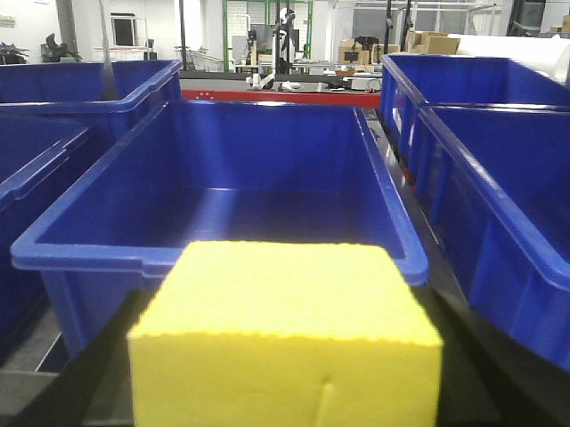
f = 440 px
The yellow foam block at (285, 330) is at a depth of 7 centimetres.
The surface at (93, 318) is at a depth of 39 centimetres.
The distance from the camera to the long blue bin at (223, 218) is 74 centimetres.
The depth of the surface at (92, 88) is 96 centimetres.
The depth of the surface at (104, 242) is 50 centimetres.
The camera is separated from the surface at (202, 224) by 71 centimetres.
When the surface at (346, 361) and the surface at (533, 307) are compared by camera distance, the farther is the surface at (533, 307).
